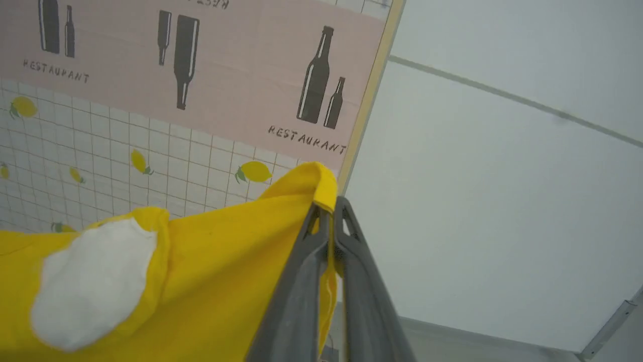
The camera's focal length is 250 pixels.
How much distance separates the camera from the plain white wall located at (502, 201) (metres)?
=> 0.765 m
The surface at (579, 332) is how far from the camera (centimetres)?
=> 92.3 cm
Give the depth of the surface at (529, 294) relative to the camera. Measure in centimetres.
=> 87.1 cm
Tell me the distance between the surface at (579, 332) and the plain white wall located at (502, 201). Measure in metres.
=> 0.726 m
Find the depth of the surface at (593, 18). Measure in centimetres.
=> 59.2 cm
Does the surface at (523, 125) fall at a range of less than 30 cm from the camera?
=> no
